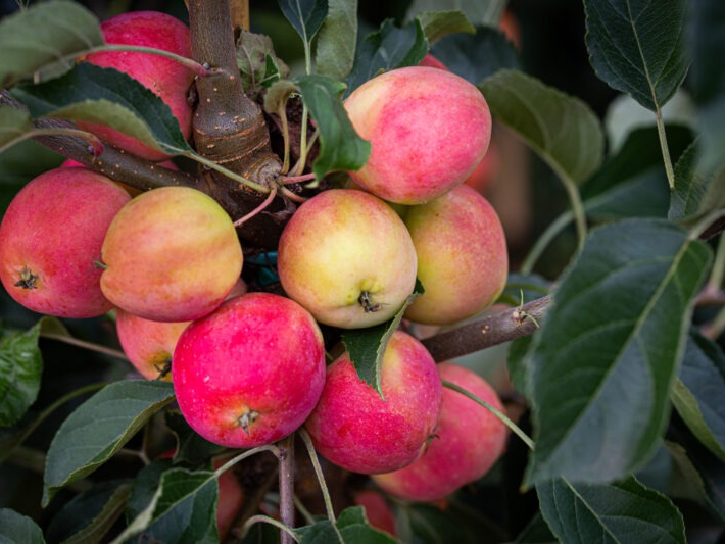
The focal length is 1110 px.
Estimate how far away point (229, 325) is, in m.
0.44
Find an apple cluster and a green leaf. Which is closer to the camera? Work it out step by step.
Apple cluster: at (319, 278), depth ≈ 44.4 cm
Green leaf: at (613, 350), depth ≈ 38.0 cm
Compare the depths: 38.0 < 44.4
Closer: green leaf
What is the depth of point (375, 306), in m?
0.45
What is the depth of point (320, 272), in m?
0.44
